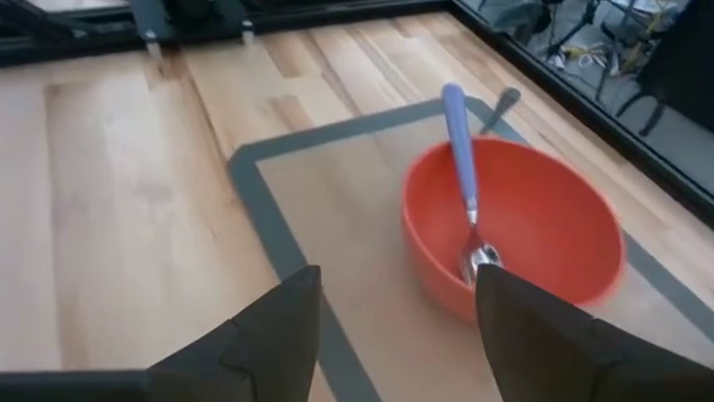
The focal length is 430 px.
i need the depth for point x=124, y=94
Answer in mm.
It's 439 mm away.
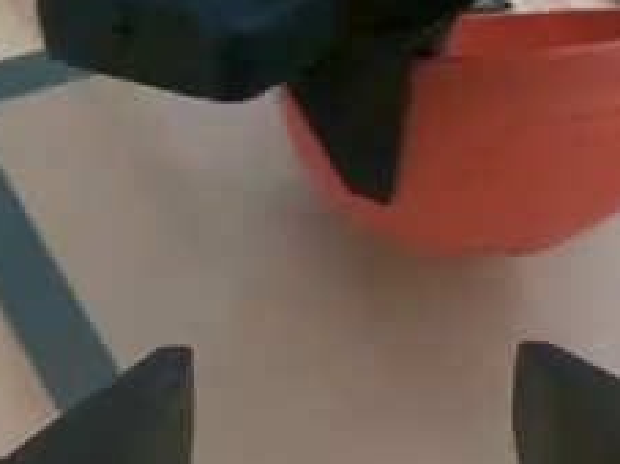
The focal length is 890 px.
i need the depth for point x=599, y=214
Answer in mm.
It's 283 mm away.
